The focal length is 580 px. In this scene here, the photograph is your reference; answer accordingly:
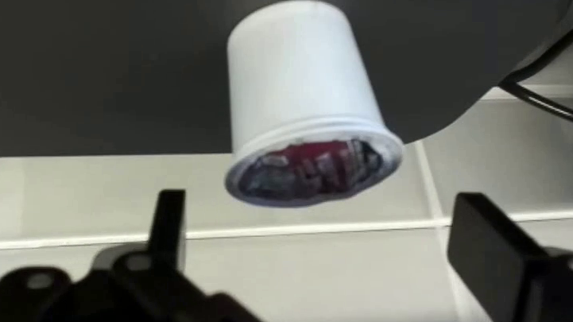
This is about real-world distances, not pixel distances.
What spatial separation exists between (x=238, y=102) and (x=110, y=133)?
7.8cm

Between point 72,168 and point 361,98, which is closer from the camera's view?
point 361,98

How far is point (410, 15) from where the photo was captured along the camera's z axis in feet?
0.58

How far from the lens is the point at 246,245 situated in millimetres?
383

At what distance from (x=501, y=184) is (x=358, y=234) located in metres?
0.12

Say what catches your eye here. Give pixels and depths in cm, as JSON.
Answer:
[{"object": "steel bin", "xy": [14, 52], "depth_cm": 15.9}, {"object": "coffee pod", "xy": [300, 73], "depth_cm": 14.9}]

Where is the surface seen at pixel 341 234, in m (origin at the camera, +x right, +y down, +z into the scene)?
(0.036, 0.049, 0.403)

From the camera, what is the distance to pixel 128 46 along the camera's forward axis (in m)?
0.17

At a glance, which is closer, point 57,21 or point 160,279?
point 160,279

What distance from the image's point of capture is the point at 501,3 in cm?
17.9

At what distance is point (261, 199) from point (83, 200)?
0.770ft

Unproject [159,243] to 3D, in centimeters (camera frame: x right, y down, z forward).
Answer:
(-2.8, 1.8, 12.7)

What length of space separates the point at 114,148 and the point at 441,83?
125 millimetres

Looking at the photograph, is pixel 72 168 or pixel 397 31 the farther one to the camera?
pixel 72 168

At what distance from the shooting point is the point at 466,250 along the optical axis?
6.42 inches

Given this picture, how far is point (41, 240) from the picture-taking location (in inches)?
13.78

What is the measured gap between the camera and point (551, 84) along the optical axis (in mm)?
490

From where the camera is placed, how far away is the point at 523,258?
0.14m
